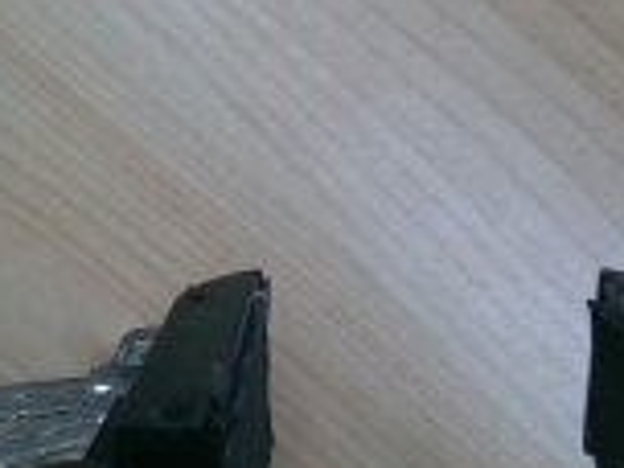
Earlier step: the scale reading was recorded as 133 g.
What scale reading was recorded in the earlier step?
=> 133 g
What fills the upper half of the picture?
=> A wood-grain surface
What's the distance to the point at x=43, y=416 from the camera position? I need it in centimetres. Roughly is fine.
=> 17 cm
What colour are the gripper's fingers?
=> Black
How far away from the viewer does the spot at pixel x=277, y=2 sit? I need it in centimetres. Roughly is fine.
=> 20 cm
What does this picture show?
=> A close view of a light wood-grain surface with two dark gripper fingers at the bottom and right edges and a shiny, clear or silvery object at the lower left.
